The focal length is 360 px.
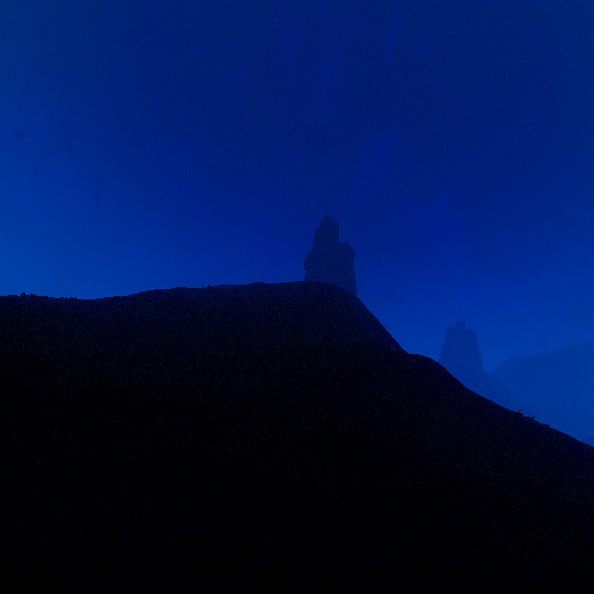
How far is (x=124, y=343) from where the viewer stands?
26.1 meters

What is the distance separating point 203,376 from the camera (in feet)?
71.3

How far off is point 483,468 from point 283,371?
13.1 metres

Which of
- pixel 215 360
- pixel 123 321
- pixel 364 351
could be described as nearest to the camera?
pixel 215 360

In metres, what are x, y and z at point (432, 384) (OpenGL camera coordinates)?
(10.16, -6.55, -26.54)

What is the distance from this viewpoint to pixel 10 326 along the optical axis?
21486 mm

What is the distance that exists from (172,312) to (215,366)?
13.1 metres

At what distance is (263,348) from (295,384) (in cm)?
642

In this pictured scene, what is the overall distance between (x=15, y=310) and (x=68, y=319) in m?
3.11

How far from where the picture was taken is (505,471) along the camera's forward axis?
18409mm

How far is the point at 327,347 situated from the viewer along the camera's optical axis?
2729 centimetres

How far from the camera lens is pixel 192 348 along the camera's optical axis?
27.3m

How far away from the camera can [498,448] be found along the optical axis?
74.4ft

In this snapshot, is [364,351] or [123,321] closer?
[364,351]

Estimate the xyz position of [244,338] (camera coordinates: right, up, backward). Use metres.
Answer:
(-4.24, -3.42, -29.36)

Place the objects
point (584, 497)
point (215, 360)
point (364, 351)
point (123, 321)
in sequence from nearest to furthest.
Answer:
point (584, 497), point (215, 360), point (364, 351), point (123, 321)

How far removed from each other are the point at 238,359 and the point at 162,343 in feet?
21.1

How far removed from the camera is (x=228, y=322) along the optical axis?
32.4 m

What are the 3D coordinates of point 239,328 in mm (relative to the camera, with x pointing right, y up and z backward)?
(-4889, -2755, -31250)

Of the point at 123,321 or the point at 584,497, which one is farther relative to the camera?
the point at 123,321

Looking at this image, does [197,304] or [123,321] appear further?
[197,304]

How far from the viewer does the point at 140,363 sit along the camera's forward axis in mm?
23274

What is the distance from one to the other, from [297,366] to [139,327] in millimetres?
13824
